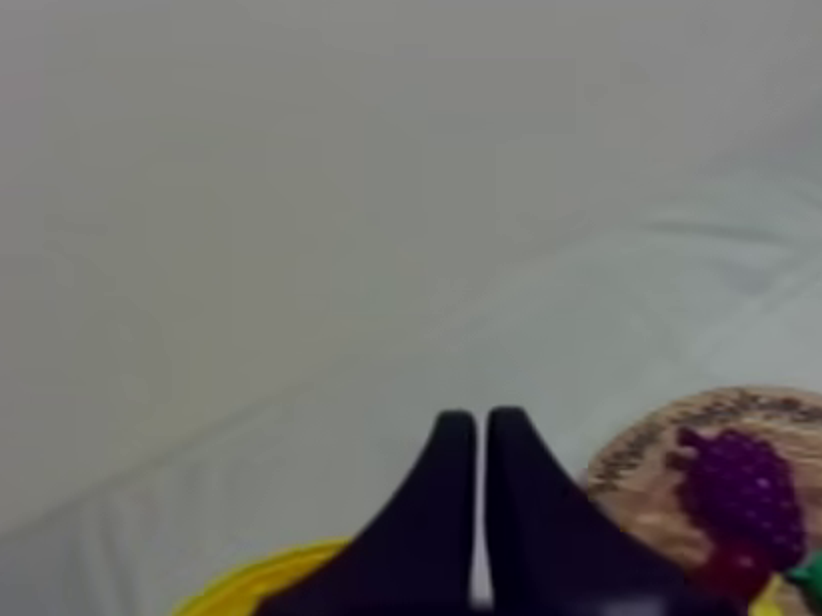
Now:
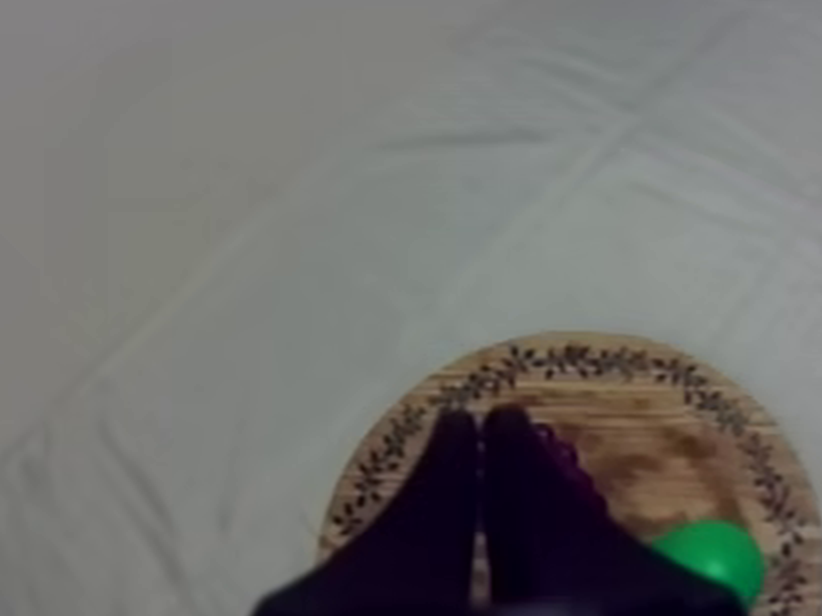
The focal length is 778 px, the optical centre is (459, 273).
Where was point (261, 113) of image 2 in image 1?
[561, 173]
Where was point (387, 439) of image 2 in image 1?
[629, 444]
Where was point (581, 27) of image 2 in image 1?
[816, 164]
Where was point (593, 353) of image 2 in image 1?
[804, 406]
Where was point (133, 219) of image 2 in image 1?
[442, 229]
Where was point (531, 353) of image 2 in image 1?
[756, 398]
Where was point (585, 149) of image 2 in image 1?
[812, 257]
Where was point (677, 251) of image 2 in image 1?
out of view
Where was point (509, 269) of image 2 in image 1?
[743, 336]
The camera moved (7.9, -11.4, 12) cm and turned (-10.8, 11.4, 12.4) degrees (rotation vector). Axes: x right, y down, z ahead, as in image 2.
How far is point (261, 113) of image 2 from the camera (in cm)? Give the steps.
Match in image 1: (561, 173)
Lens distortion: too large to triangulate
Estimated depth ~ 62.7 cm
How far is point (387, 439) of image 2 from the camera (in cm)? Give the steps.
Match in image 1: (629, 444)
Lens distortion: small
With the camera's turn undone = (629, 444) rotated by (10.8, -11.4, -12.4) degrees = (486, 271)
Shift in y = 271 - 439 = -168 px
Pixels from centre = 271 - 273 = -2 px
Depth = (focal length * move down - pixels from centre * move ahead) / shift = (778 * (-11.4) - (-2) * 12) / (-168) = (-8869.2 - (-24)) / (-168) = -8845.2 / (-168) = 52.7 cm
